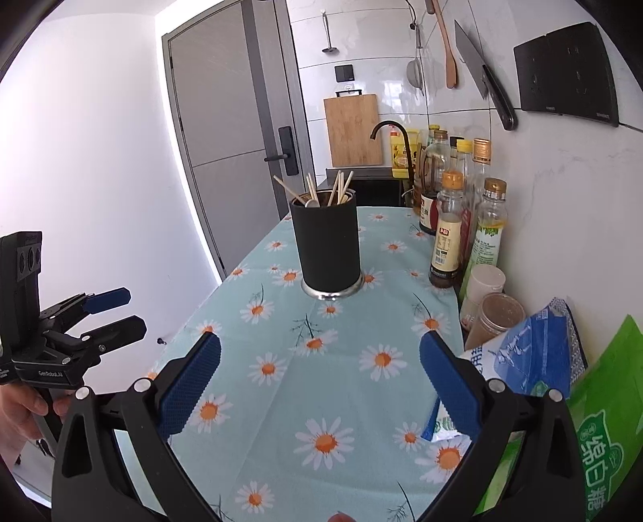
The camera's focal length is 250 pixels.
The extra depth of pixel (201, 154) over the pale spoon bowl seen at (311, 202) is 99.9 cm.
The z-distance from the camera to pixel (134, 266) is 119.9 cm.
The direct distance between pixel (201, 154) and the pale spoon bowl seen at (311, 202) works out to 140.7 cm.
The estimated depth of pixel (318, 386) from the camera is 28.5 cm.
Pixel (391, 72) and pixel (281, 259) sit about 102.4 cm from each other.
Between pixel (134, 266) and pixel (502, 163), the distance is 168.8 cm.
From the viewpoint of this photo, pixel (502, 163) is 28.4 cm away.
